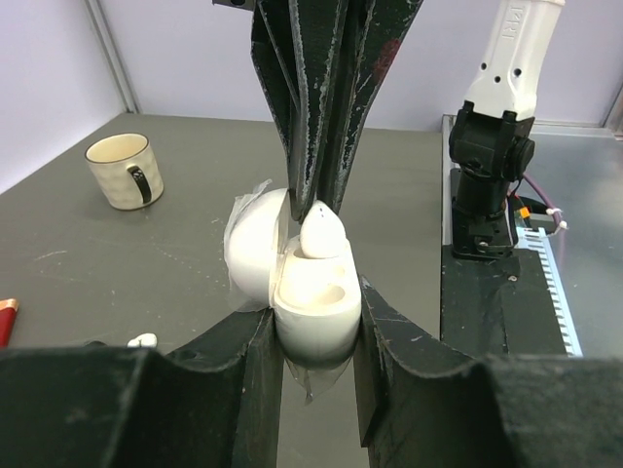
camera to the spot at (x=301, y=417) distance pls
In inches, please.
Along the camera's viewing axis, the spot at (x=301, y=417) is 13.0 inches out.
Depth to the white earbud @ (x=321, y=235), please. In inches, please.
Seen from the camera, the white earbud @ (x=321, y=235) lies at a depth of 4.9 inches.
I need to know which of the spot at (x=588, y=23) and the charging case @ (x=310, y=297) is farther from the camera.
Of the spot at (x=588, y=23) and the charging case @ (x=310, y=297), the one sitting further away is the spot at (x=588, y=23).
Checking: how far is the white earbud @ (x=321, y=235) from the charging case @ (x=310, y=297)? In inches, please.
The Euclidean distance from the white earbud @ (x=321, y=235) to the charging case @ (x=310, y=297) measures 1.2 inches.
